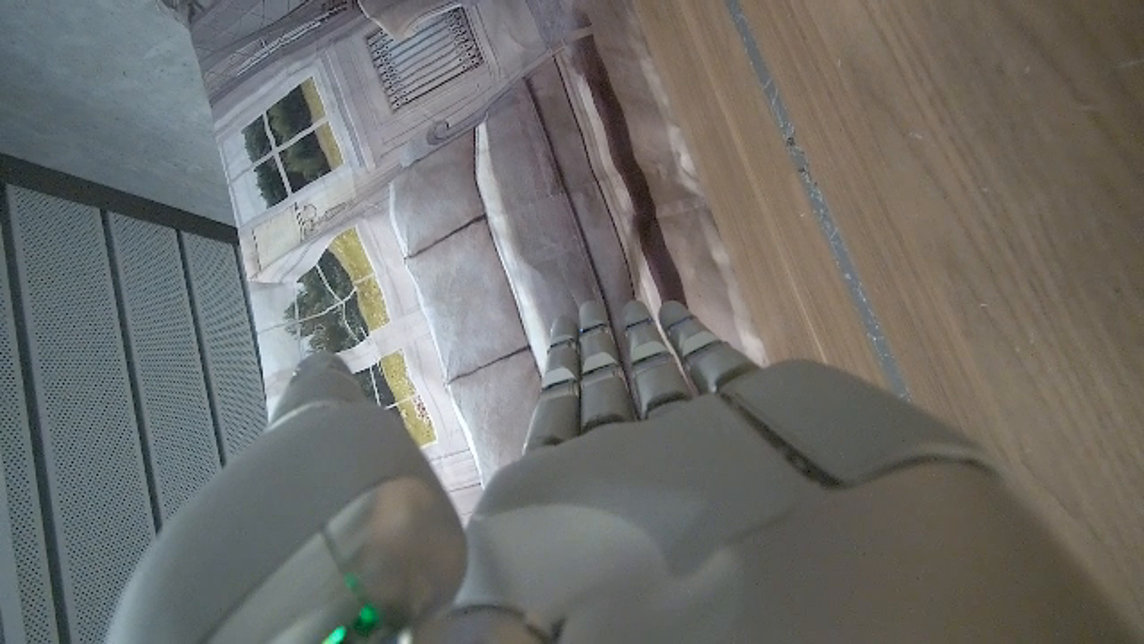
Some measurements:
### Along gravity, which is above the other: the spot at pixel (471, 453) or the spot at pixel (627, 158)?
The spot at pixel (471, 453).

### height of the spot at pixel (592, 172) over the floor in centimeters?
Roughly 14.1 centimetres.

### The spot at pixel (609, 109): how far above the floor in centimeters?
Roughly 8.8 centimetres.

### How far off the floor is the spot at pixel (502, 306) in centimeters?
Roughly 32.0 centimetres.

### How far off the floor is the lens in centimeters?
Roughly 16.2 centimetres.

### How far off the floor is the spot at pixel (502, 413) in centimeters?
Roughly 36.5 centimetres.

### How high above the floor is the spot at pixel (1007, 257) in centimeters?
Roughly 0.0 centimetres.

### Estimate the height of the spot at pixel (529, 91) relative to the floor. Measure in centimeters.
Roughly 19.1 centimetres.

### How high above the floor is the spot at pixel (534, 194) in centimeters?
Roughly 22.9 centimetres.

